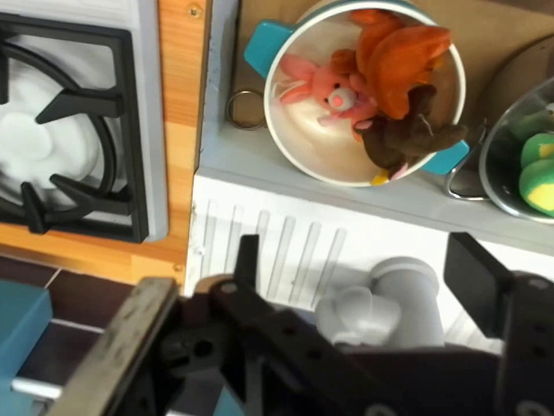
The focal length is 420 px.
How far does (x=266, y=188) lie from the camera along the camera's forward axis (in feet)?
0.947

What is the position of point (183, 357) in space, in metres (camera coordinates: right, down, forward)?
(-0.023, 0.036, 0.103)

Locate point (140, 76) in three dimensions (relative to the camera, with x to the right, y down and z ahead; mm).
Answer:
(-75, -72, 234)

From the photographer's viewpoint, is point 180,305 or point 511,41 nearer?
point 180,305

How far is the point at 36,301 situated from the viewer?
0.927ft

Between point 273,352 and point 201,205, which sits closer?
point 273,352

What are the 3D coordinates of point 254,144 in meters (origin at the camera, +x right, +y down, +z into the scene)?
(-0.017, -0.049, 0.331)

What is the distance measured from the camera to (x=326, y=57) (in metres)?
0.305

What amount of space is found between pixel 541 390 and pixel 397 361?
2.6cm

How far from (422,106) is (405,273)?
0.114 m

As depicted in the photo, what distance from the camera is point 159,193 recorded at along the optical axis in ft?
0.934

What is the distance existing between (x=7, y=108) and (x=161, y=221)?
0.113 meters

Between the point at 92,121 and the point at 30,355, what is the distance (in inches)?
6.44

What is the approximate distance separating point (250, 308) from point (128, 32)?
0.585ft

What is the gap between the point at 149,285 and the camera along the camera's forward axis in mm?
117

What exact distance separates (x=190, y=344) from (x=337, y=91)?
23.5cm

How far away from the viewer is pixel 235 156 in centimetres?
31.3

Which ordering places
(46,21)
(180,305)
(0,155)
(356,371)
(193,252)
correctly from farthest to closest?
(193,252)
(0,155)
(46,21)
(180,305)
(356,371)

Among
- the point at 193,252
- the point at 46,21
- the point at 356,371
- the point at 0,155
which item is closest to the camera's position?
the point at 356,371

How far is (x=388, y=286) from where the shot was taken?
29.1cm

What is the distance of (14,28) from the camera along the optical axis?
0.721ft

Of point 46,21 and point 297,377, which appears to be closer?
point 297,377

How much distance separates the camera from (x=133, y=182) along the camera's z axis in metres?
0.266
